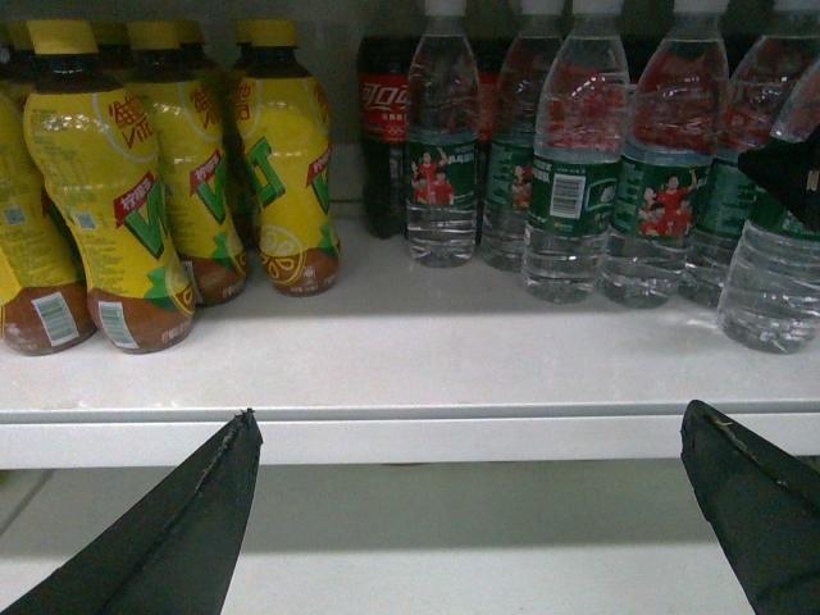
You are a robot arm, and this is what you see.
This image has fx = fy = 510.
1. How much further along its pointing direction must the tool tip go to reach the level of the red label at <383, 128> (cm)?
around 41.9 cm
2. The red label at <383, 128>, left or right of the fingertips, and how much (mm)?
41 mm left
